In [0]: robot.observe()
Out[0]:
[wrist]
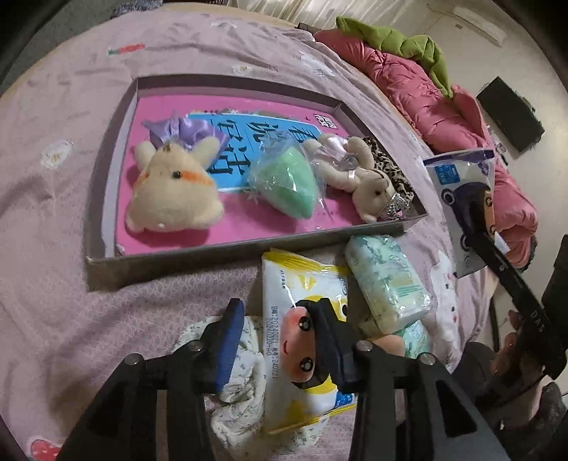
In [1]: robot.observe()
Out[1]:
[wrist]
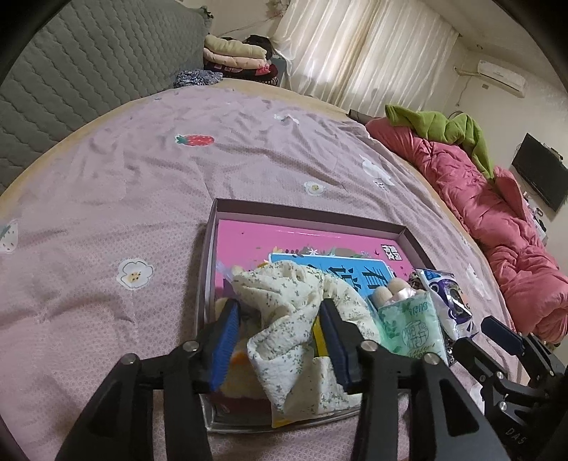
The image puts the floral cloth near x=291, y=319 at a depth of 10 cm.
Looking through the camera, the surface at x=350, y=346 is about 8 cm away.
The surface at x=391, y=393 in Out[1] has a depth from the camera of 5 cm.
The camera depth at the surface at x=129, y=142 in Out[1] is 29 cm.
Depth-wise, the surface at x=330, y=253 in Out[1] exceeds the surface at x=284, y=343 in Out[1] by 17 cm.
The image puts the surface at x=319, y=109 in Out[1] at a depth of 99 cm.
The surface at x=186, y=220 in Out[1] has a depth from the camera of 23 cm.
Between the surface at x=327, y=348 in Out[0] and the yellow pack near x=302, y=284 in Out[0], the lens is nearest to the surface at x=327, y=348 in Out[0].
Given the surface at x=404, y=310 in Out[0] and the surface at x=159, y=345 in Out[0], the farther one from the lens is the surface at x=404, y=310 in Out[0].
